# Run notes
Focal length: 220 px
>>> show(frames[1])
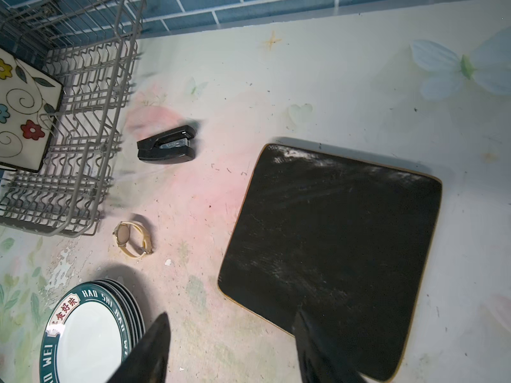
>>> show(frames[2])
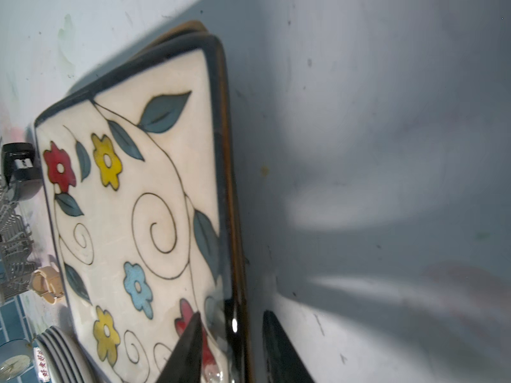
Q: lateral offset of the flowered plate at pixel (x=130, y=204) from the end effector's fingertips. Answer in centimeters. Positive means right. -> -5.8
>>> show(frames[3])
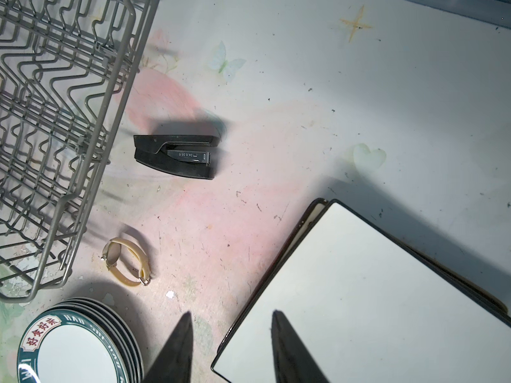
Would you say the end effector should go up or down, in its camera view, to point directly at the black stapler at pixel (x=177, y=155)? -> up
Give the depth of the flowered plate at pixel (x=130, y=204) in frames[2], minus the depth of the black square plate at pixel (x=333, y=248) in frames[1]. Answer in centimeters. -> -12.3
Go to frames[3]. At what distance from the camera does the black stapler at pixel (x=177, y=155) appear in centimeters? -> 25.8
